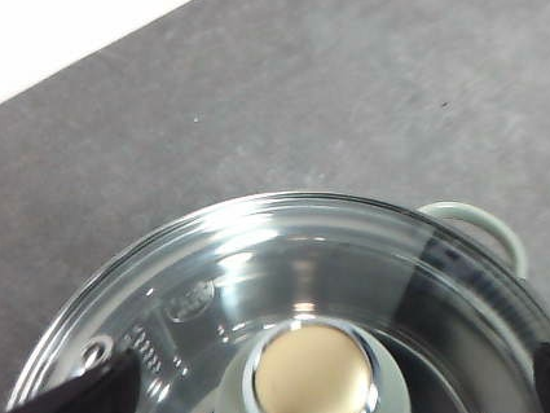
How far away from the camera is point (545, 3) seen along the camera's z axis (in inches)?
24.55

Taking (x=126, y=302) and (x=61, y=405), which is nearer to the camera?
(x=61, y=405)

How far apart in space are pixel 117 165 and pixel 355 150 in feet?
0.66

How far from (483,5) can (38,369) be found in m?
0.56

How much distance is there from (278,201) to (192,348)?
0.09 metres

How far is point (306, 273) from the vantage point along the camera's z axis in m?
0.32

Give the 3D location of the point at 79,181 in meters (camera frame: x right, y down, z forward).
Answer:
(-0.158, -0.019, 0.505)

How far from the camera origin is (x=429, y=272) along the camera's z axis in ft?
0.96

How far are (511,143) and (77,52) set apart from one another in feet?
1.36

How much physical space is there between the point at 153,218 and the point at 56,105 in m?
0.16

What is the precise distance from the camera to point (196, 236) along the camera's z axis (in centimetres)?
30.2

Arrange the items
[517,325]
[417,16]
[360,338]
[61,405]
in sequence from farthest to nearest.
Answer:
[417,16], [517,325], [360,338], [61,405]

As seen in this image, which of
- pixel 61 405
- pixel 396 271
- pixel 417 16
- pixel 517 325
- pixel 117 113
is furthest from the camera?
pixel 417 16

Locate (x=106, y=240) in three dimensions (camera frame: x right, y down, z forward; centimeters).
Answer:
(-12.8, 2.6, 46.7)

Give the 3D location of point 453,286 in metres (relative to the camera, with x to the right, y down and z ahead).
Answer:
(0.090, 0.040, 0.288)

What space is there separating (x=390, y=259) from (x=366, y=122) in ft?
0.82

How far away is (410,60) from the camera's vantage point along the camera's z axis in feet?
1.90

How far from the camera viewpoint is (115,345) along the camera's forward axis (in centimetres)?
26.8

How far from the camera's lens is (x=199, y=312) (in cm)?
30.0

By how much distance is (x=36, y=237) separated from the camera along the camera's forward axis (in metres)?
0.47

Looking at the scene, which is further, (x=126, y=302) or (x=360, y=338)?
(x=126, y=302)

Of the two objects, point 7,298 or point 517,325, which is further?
point 7,298

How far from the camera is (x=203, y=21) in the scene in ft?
2.07
